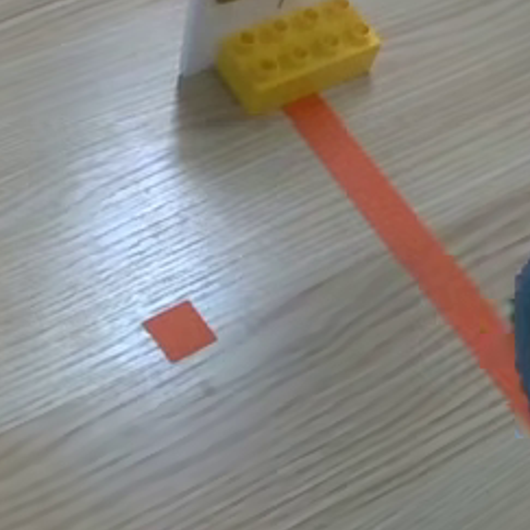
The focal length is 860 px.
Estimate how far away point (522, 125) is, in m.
0.370
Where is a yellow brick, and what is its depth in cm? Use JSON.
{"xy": [302, 53], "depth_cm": 36.1}
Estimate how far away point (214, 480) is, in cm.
29.2
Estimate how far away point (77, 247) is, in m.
0.336
